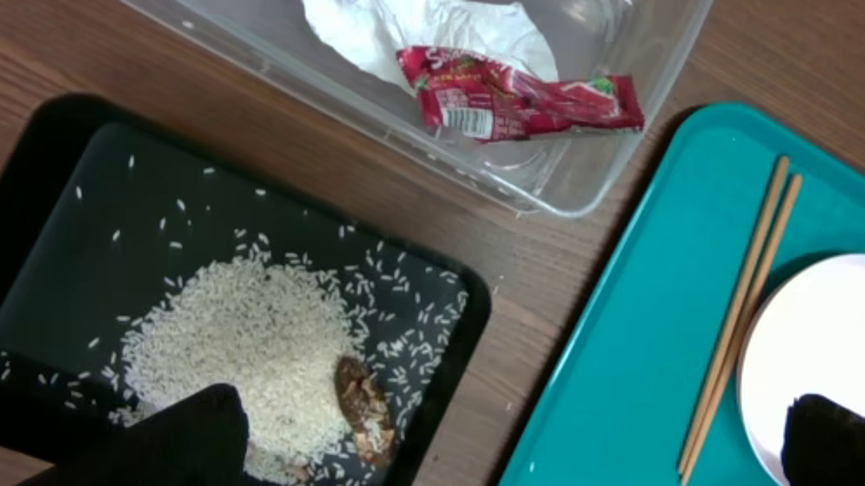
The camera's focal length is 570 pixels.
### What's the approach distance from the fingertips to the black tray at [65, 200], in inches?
8.9 inches.

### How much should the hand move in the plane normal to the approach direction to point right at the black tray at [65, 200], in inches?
10.5 inches left and 2.5 inches down.

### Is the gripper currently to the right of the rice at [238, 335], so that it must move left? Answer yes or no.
Yes.

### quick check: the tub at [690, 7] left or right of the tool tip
Right.

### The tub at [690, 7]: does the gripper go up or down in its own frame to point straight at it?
Up.

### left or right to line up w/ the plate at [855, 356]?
Right.

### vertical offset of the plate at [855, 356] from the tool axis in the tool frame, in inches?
8.3 inches down.

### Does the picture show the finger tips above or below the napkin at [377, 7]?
Below.

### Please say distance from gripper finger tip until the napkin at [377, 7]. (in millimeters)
284 millimeters.

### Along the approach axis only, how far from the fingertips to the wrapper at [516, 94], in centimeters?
22.0 centimeters.

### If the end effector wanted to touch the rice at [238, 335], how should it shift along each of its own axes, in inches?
6.8 inches left, 5.7 inches down and 8.1 inches forward.

